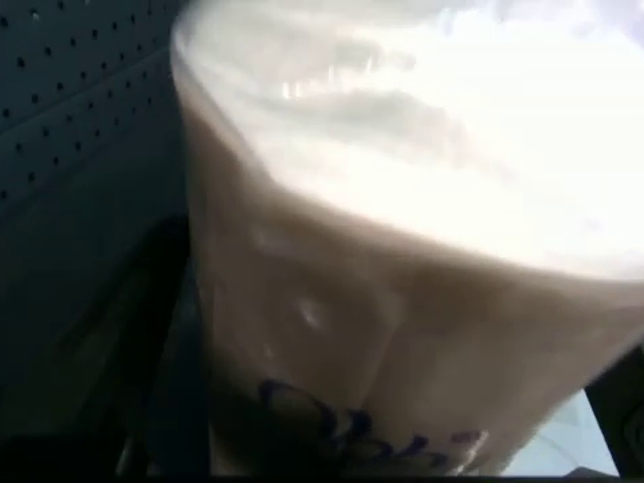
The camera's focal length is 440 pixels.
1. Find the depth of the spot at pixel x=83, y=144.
Maybe 36.1 centimetres.
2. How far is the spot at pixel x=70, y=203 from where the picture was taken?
Its depth is about 32.1 centimetres.
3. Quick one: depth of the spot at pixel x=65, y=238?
I'd estimate 29.7 centimetres.
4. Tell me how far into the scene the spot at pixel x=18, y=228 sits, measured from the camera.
It's roughly 29.6 centimetres from the lens.
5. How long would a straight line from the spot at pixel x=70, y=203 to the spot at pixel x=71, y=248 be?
Just about 4.6 centimetres.
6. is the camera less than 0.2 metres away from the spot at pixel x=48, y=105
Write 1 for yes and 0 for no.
0
